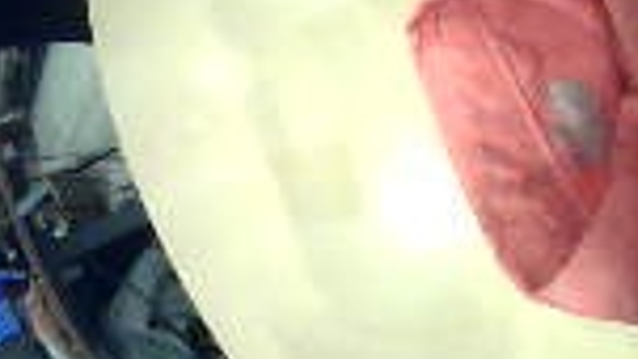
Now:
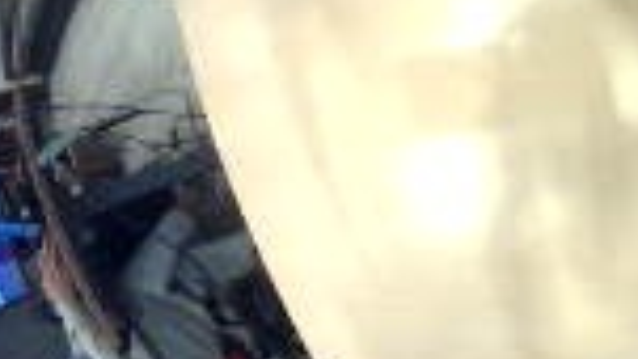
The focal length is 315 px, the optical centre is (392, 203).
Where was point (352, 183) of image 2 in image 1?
[250, 261]
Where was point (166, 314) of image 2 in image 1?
[150, 350]
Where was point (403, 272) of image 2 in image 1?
[305, 335]
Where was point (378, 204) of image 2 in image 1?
[273, 279]
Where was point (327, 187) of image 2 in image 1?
[233, 263]
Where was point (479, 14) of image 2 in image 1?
[321, 113]
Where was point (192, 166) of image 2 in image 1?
hidden
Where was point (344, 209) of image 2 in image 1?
[249, 281]
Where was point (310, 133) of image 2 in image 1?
[212, 217]
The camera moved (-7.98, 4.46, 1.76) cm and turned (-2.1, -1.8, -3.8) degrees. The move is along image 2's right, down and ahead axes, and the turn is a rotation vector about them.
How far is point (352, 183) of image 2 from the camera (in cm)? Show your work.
Match in image 1: (250, 261)
Lens distortion: too large to triangulate
Depth ≈ 22.5 cm
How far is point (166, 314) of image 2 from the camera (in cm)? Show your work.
Match in image 1: (150, 350)
Lens distortion: too large to triangulate
Depth ≈ 76.6 cm
